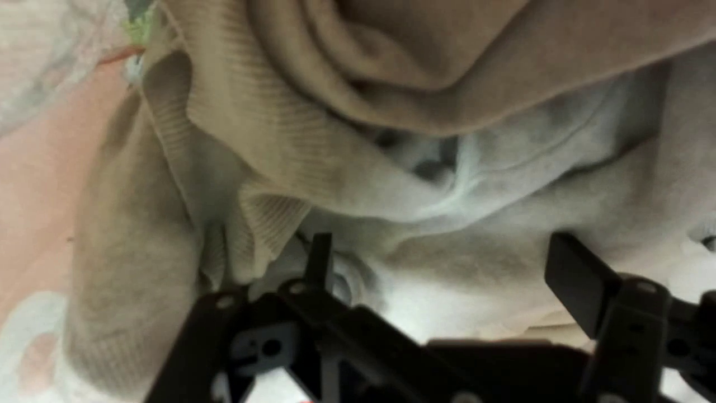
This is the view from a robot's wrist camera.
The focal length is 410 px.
Q: What's the as-the-crow-flies distance from the spot at (x=517, y=237) to the spot at (x=531, y=53) (metres)? Digits only.
A: 0.074
Q: Would you say the spot at (x=372, y=96) sits under 0.2 meters away from the camera?
A: Yep
Q: The spot at (x=531, y=53) closer than 0.05 meters to the lens?
A: Nope
Q: distance camera the spot at (x=517, y=237)
In metres, please. Digits only.
A: 0.156
